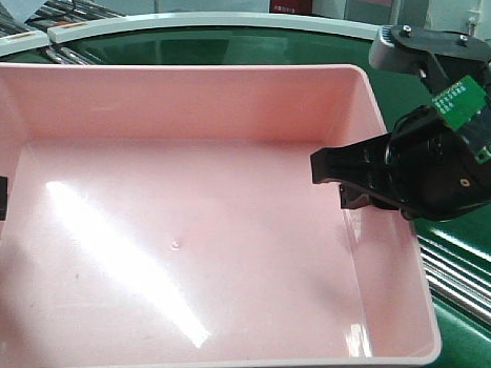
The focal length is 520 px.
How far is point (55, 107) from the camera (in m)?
0.466
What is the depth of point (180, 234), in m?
0.448
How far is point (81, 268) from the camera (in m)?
0.429
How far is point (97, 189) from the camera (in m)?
0.472
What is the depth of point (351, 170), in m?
0.331
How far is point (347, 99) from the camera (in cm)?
46.4
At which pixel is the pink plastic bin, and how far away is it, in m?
(161, 220), 0.456 m
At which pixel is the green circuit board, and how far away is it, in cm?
(463, 107), 28.0 cm
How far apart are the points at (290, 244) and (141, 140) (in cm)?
17.4
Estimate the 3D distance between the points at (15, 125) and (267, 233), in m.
0.249
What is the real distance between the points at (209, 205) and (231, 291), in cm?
8.2
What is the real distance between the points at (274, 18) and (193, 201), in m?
1.366
